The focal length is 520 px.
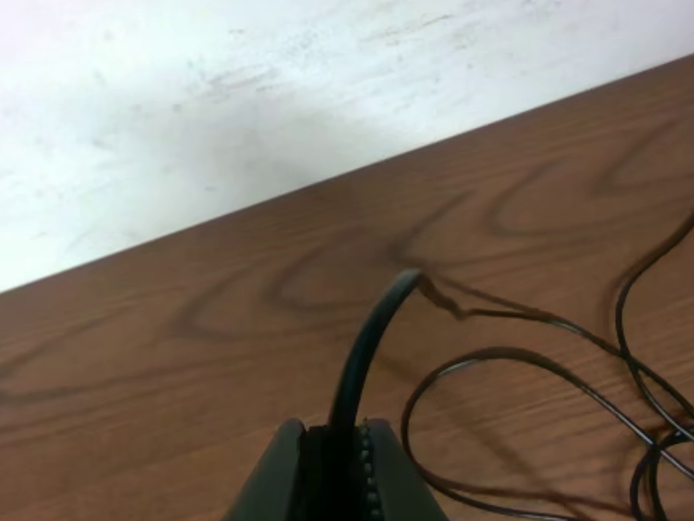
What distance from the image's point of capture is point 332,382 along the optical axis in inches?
16.53

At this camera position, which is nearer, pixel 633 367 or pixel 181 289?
pixel 633 367

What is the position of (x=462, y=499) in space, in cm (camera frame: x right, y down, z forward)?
(8.1, 16.9, 36.8)

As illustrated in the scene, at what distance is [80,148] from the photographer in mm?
393

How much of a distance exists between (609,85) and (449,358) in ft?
1.059

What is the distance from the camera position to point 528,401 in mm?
392

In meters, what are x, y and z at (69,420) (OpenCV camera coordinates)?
(-0.237, 0.137, 0.436)

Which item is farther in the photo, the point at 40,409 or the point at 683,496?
the point at 40,409

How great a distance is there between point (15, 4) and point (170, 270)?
25.3 centimetres

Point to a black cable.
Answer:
[374, 319]

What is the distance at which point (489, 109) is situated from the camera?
500 millimetres

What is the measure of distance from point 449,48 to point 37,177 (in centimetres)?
34.3

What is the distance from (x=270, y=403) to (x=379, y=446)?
356 millimetres

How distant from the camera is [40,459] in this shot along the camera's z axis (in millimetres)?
424

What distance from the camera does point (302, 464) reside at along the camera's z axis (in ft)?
0.261

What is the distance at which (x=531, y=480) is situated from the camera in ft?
1.205

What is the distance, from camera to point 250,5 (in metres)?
0.340

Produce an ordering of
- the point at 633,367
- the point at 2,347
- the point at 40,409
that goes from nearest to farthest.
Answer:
1. the point at 633,367
2. the point at 40,409
3. the point at 2,347
